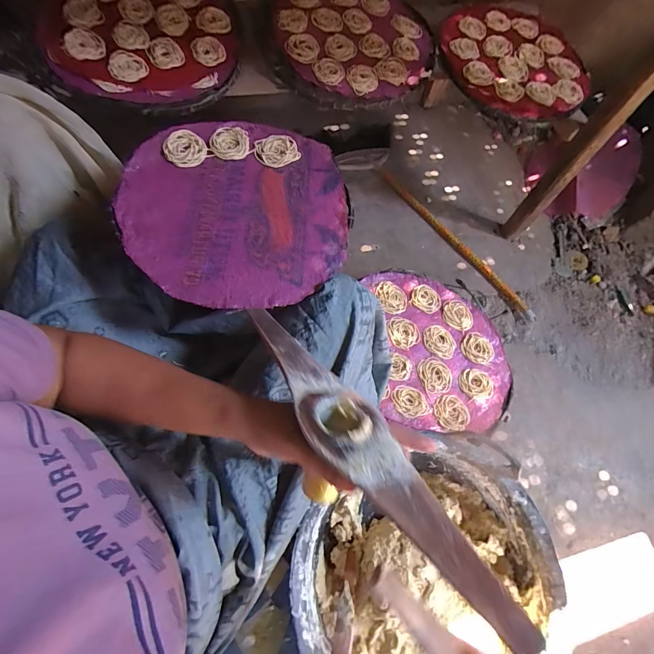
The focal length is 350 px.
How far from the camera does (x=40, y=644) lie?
181mm

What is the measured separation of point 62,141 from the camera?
24.11 inches

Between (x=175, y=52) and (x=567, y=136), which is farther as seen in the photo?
(x=567, y=136)

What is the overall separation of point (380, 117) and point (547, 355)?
96.7 centimetres

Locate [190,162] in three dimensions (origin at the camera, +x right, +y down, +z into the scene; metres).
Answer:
(-0.212, -0.256, 0.545)

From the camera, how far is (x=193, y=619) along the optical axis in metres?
0.33

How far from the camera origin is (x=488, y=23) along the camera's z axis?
0.88 metres

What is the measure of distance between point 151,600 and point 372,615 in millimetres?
454

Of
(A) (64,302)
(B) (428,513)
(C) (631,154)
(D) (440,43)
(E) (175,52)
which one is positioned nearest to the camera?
(B) (428,513)

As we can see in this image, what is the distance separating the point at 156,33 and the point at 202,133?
0.33 m

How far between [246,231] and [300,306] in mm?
142

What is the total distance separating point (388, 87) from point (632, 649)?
1217 mm

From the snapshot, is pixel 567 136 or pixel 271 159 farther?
pixel 567 136

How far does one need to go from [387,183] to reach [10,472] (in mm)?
1140

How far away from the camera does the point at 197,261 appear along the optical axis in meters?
0.47

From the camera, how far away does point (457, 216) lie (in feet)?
3.62

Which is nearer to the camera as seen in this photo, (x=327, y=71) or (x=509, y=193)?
(x=327, y=71)

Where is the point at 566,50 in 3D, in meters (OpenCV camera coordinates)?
(0.591, -0.683, 0.865)

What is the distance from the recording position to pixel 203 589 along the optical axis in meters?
0.34

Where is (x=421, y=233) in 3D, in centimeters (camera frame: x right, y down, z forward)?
(27.9, -27.6, 103.9)

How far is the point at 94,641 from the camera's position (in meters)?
0.20

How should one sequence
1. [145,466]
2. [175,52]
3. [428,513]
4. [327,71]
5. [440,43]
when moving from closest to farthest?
[428,513]
[145,466]
[175,52]
[327,71]
[440,43]

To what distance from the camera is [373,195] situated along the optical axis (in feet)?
3.63
